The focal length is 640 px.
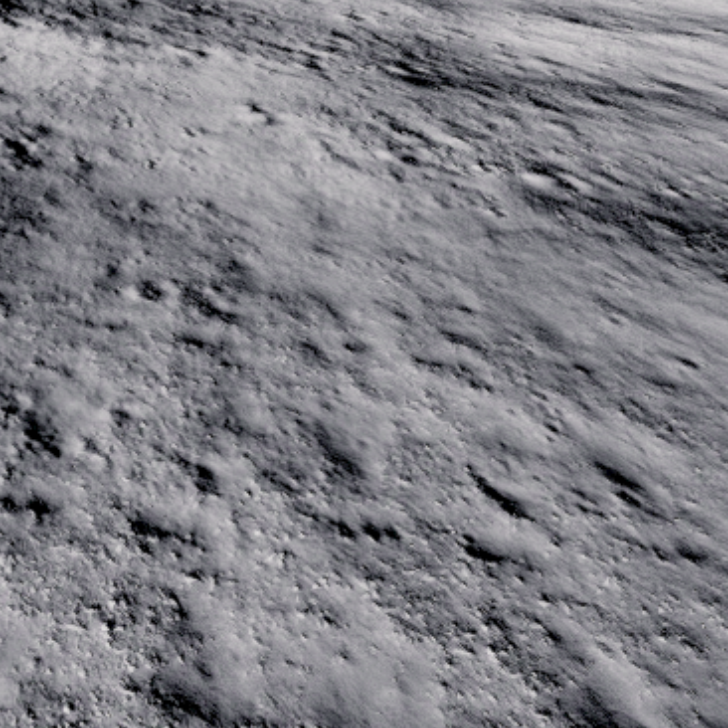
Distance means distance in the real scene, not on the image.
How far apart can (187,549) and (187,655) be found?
4.43 feet

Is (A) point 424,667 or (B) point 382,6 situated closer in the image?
(A) point 424,667

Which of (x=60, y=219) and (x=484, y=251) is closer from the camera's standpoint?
(x=60, y=219)

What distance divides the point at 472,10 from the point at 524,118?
79.5ft

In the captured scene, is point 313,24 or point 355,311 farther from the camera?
point 313,24

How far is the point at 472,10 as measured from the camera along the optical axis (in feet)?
151

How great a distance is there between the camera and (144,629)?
20.1 feet

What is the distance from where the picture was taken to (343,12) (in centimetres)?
4050

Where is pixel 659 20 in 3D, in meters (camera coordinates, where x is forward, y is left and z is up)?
(50.11, -19.73, 23.05)

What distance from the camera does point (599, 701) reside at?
6.58 meters

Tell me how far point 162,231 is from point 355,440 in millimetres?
7301

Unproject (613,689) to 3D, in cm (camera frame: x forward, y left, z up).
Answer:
(673, -260, -346)

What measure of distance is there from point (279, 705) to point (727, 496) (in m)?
7.28

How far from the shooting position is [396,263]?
561 inches

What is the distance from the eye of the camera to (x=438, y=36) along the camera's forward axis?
3802cm

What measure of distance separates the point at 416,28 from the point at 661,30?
1797 centimetres

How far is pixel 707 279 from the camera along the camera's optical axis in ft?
53.0

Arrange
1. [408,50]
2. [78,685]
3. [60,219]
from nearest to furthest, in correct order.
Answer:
[78,685]
[60,219]
[408,50]

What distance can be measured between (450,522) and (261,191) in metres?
10.9

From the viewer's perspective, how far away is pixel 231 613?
21.3 ft

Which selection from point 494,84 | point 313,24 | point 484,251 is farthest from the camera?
point 313,24

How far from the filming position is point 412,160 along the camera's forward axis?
2015cm

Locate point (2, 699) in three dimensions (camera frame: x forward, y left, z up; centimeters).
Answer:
(525, 338, -314)
